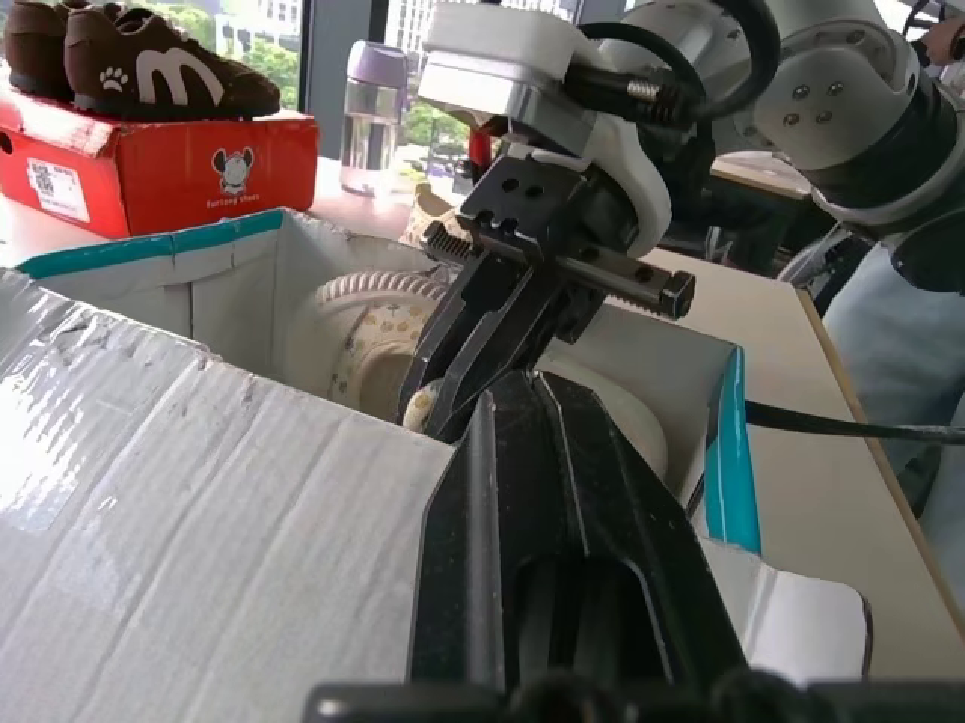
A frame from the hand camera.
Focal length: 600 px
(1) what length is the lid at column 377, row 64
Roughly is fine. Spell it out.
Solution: Sixty-four millimetres.
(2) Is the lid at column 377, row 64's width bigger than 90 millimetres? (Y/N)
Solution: N.
